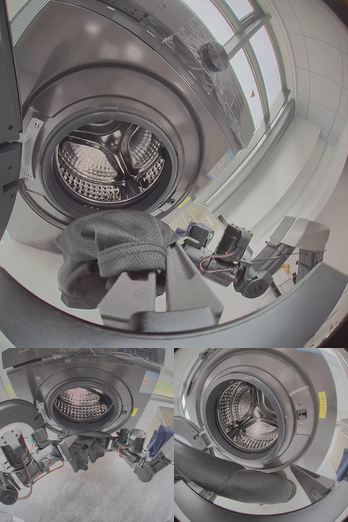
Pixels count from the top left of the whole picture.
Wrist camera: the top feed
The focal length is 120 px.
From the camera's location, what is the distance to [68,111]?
0.403 feet

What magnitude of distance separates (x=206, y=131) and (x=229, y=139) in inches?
3.92

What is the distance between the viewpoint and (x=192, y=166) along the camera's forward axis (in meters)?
0.320

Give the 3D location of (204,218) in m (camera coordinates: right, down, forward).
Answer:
(0.278, 0.392, 1.005)

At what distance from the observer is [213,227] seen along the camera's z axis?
0.922m

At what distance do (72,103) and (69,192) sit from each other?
0.810 ft

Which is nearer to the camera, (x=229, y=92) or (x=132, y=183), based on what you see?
(x=229, y=92)

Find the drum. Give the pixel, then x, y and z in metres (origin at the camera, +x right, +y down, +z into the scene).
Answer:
(108, 167), at (-0.309, -0.032, 0.506)

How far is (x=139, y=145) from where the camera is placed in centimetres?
51.7

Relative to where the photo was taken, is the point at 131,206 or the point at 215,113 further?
the point at 131,206

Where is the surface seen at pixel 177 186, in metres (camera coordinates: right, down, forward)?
(0.011, 0.038, 0.350)

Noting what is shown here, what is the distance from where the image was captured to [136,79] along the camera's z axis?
0.479ft

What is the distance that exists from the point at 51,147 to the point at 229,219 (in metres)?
2.435

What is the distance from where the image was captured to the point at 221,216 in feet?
6.927

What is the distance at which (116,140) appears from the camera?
0.444m

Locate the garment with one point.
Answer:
(116, 244)

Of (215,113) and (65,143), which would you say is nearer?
(215,113)

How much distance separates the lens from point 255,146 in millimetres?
1882

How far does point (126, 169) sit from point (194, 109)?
17.88 inches
